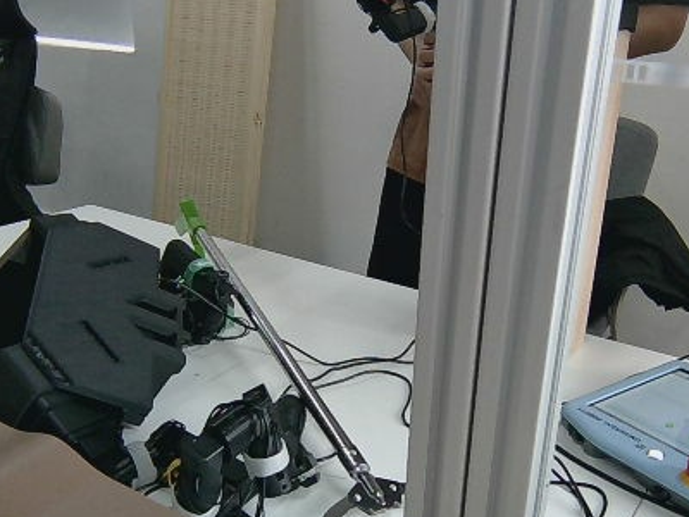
[request] How far is pixel (569, 223) located from pixel (655, 436) (centimetres)? Use a full sentence.
[reply] A straight line from pixel (569, 223) to pixel (655, 436) would be 56.1cm long.
[request] Is pixel (655, 436) further away from the camera than pixel (26, 169)?
[reply] no
[request] How far is pixel (316, 381) from me, looking through this camera (centimetres)? Use a full sentence.
[reply] From the lens, pixel (316, 381) is about 93.8cm away.
[request] Does pixel (569, 223) or pixel (133, 352) sit farther from the camera? Use a full sentence.
[reply] Comparing pixel (569, 223) with pixel (133, 352), the object at greater depth is pixel (133, 352).
[request] Find the distance between pixel (161, 367) and the camera. (in centimetres) Use a full sentence.
[reply] The estimated depth of pixel (161, 367) from the camera is 76.9cm.
[request] Pixel (340, 498) is how far from the camera (centimetres)? Use a full sentence.
[reply] As far as I can tell, pixel (340, 498) is 71.5cm from the camera.
[request] distance from pixel (133, 352) to pixel (340, 498) (centimetres)? Use a full sentence.
[reply] The Euclidean distance from pixel (133, 352) to pixel (340, 498) measures 23.6cm.
[request] Pixel (161, 367) from pixel (316, 381), distance (centimetres)? Use a full sentence.
[reply] The Euclidean distance from pixel (161, 367) to pixel (316, 381) measures 22.5cm.
